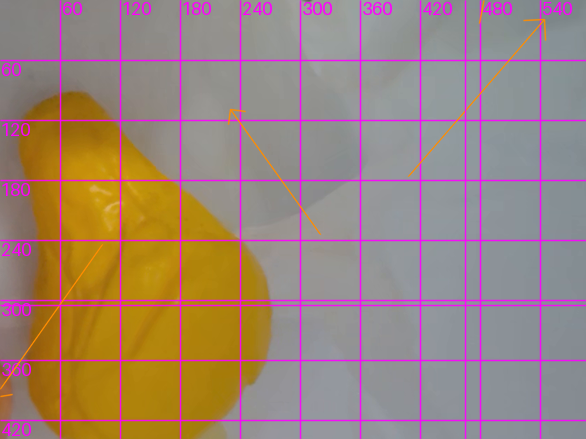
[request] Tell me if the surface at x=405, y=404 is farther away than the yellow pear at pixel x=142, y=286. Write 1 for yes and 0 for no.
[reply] 1
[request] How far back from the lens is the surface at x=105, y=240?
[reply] 10.9 cm
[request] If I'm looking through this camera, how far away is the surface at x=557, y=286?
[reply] 30.3 cm
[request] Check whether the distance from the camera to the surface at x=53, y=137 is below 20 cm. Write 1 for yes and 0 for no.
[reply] 1
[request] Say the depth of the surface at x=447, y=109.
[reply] 21.6 cm
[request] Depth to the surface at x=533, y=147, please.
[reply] 25.9 cm
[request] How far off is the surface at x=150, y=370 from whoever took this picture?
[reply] 11.3 cm
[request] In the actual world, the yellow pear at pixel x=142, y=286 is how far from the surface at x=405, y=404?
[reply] 17.4 cm
